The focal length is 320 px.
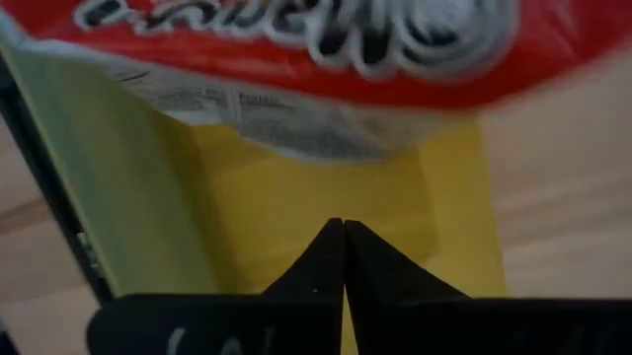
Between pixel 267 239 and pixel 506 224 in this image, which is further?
pixel 267 239

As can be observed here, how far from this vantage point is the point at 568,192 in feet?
0.454

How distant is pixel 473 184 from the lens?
14.4 centimetres

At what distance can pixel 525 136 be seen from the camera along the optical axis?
0.444ft

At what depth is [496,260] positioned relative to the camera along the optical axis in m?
0.152

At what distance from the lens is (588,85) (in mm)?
126

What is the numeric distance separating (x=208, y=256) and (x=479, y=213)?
5.53 inches

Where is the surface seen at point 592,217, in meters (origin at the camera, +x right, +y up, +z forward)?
(0.120, -0.016, 0.139)

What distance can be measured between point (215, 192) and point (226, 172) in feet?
0.043

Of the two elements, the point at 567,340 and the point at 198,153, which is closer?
the point at 567,340

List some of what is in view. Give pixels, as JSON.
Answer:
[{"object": "red-and-white packet", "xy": [295, 59]}]

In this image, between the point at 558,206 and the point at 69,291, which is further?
the point at 69,291

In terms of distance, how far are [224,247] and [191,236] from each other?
0.019 metres

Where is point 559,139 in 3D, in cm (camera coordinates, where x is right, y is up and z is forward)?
(10.2, 1.7, 13.3)

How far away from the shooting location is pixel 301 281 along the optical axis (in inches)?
2.51

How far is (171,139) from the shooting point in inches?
6.42

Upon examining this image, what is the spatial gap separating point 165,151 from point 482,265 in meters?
0.167

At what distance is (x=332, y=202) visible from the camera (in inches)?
6.23
